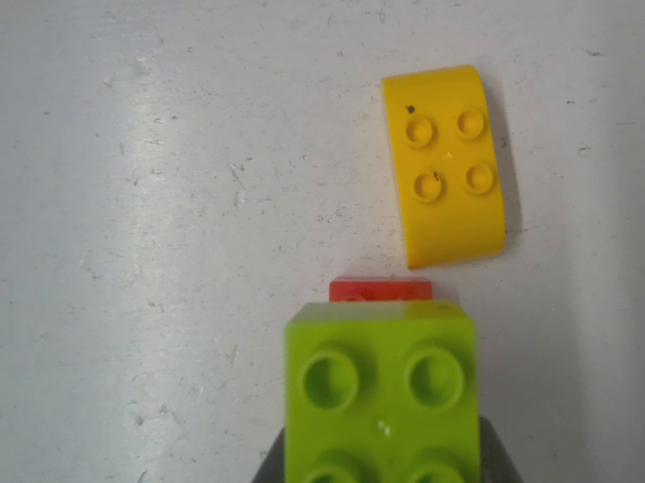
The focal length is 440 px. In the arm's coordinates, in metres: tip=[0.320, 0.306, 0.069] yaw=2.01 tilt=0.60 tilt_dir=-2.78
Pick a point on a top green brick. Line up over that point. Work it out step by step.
Top green brick: pixel (379, 377)
Going straight down, the gripper lands at: (368, 439)
Error right in the picture ≈ -0.001 m
Error up in the picture ≈ 0.019 m
Picture right, in the arm's axes = (cos(yaw), sin(yaw)) = (cos(2.01), sin(2.01)) = (-0.425, 0.905)
Picture up, in the arm's axes = (-sin(yaw), cos(yaw)) = (-0.905, -0.425)
Move = error right · picture right + error up · picture up = -0.001 · (-0.425, 0.905) + 0.019 · (-0.905, -0.425) = (-0.017, -0.009) m
Goal = tip + move = (0.320, 0.306) + (-0.017, -0.009) = (0.303, 0.297) m
Length of the move = √((-0.017)² + (-0.009)²) = 0.019 m
Lined up already (within 0.02 m)? 0.019 < 0.02, so yes
